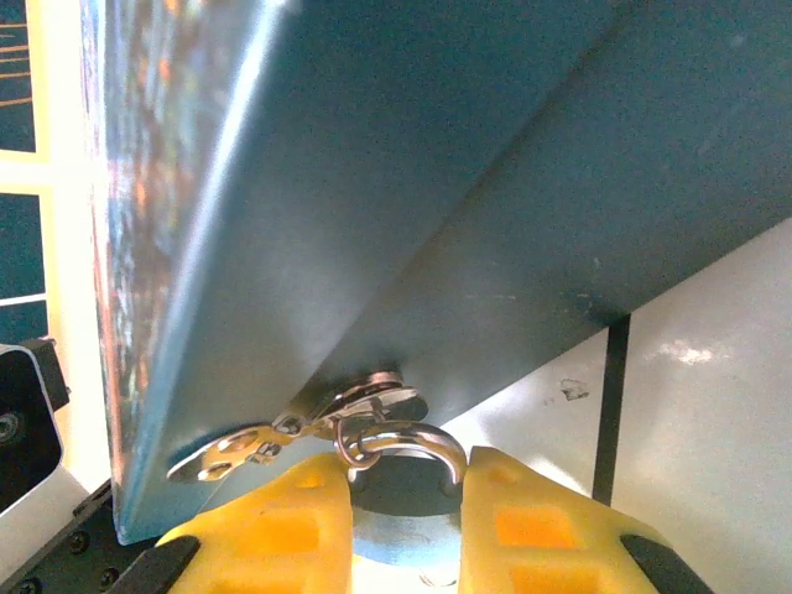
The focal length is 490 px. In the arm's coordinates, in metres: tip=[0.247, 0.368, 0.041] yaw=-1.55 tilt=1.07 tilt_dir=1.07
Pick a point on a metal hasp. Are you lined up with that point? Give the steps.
Metal hasp: pixel (243, 453)
Spot straight below the gripper: (517, 453)
Error right in the image: about -0.008 m
Error up in the image: about 0.008 m
Image right, in the arm's axes = (cos(yaw), sin(yaw)) = (cos(-1.55), sin(-1.55)) = (0.021, -1.000)
Image up, in the arm's axes = (-sin(yaw), cos(yaw)) = (1.000, 0.021)
Move = error right * image right + error up * image up = -0.008 * (0.021, -1.000) + 0.008 * (1.000, 0.021) = (0.008, 0.008) m
Target = tip + move = (0.247, 0.368) + (0.008, 0.008) = (0.255, 0.376) m
Length of the move = sqrt(0.008^2 + 0.008^2) = 0.011 m
Lined up (within 0.02 m)? 0.011 < 0.02, so yes
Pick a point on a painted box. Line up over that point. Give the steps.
Painted box: pixel (495, 186)
Spot straight below the gripper: (517, 453)
Error right in the image: about 0.044 m (as if seen from straight overhead; perspective puts the point's pixel left of the landing spot)
Error up in the image: about 0.045 m
Image right, in the arm's axes = (cos(yaw), sin(yaw)) = (cos(-1.55), sin(-1.55)) = (0.021, -1.000)
Image up, in the arm's axes = (-sin(yaw), cos(yaw)) = (1.000, 0.021)
Move = error right * image right + error up * image up = 0.044 * (0.021, -1.000) + 0.045 * (1.000, 0.021) = (0.046, -0.043) m
Target = tip + move = (0.247, 0.368) + (0.046, -0.043) = (0.293, 0.325) m
Length of the move = sqrt(0.046^2 + (-0.043)^2) = 0.063 m
Lined up to begin with (within 0.02 m)? 0.063 >= 0.02, so no
